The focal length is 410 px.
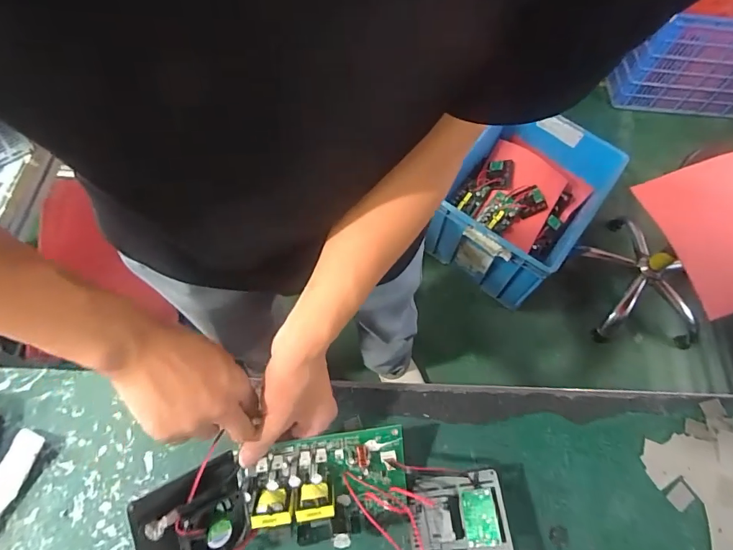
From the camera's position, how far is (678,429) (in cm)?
44.2

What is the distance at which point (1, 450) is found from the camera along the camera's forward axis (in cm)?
43.2

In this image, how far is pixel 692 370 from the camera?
1144 millimetres

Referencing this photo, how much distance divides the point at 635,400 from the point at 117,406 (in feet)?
1.90

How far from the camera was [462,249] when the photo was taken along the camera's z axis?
1229mm

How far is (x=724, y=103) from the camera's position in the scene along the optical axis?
1.56 meters

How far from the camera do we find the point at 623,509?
0.41 m

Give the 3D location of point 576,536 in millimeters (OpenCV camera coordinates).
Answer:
(208, 258, 399)

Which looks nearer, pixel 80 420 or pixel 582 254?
pixel 80 420

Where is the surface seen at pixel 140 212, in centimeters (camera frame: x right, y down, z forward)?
(-18.0, -5.0, 33.6)

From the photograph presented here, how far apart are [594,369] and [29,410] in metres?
1.25

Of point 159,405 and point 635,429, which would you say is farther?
point 635,429

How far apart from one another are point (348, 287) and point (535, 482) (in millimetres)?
298

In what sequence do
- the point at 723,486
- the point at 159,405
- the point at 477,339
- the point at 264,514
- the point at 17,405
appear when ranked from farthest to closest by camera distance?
the point at 477,339
the point at 17,405
the point at 723,486
the point at 264,514
the point at 159,405

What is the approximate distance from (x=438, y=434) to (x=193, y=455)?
258mm

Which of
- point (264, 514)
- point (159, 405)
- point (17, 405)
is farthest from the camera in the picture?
point (17, 405)

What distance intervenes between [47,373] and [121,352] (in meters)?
0.25

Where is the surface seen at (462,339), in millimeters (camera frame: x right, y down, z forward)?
(283, 187, 1189)

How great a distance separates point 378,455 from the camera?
399mm

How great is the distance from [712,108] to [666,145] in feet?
0.74

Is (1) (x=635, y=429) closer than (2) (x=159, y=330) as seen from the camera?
No

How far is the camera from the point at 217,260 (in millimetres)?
409

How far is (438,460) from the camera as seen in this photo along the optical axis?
0.43 meters
